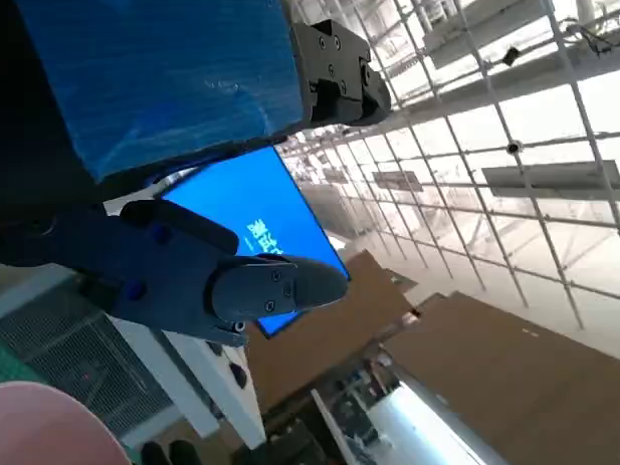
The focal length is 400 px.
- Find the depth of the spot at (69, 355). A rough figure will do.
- about 115 centimeters
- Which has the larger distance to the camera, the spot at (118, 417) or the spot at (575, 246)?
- the spot at (575, 246)
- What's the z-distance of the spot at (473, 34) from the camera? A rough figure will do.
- about 278 centimeters
